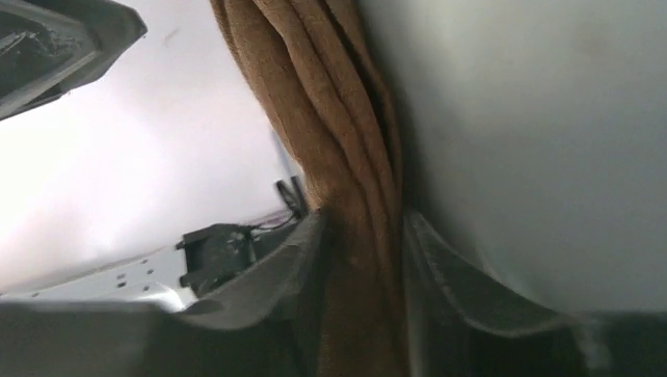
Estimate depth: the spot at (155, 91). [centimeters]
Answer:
69.9 centimetres.
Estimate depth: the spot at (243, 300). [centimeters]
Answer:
7.8 centimetres.
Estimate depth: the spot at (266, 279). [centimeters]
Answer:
9.0 centimetres.
